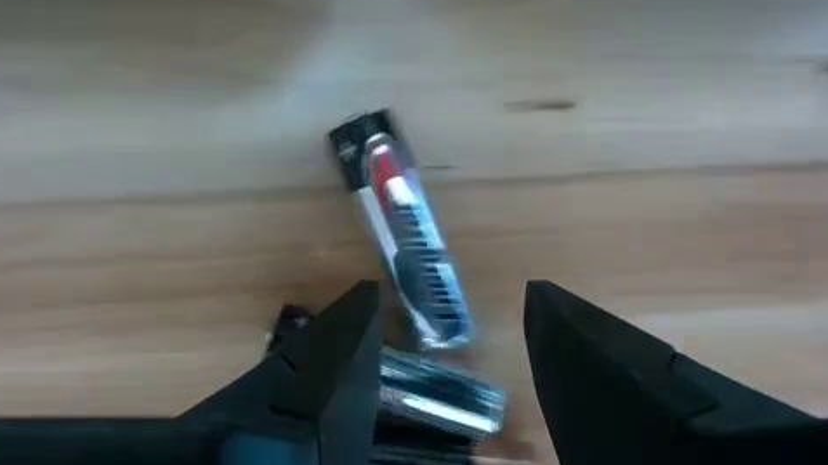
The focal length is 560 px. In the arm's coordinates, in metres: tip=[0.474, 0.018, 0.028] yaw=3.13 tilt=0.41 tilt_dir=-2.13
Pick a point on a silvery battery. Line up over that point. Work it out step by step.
Silvery battery: pixel (408, 233)
Spot straight below the gripper: (440, 301)
Offset right in the picture ≈ -0.006 m
Offset up in the picture ≈ 0.014 m
Picture right, in the arm's axes = (cos(yaw), sin(yaw)) = (cos(3.13), sin(3.13)) = (-1.000, 0.012)
Picture up, in the arm's axes = (-sin(yaw), cos(yaw)) = (-0.012, -1.000)
Move = offset right × picture right + offset up × picture up = -0.006 × (-1.000, 0.012) + 0.014 × (-0.012, -1.000) = (0.006, -0.014) m
Goal = tip + move = (0.474, 0.018) + (0.006, -0.014) = (0.480, 0.004) m
Length of the move = √(0.006² + (-0.014)²) = 0.015 m
Lined up to begin with (within 0.02 m)? 0.015 < 0.02, so yes
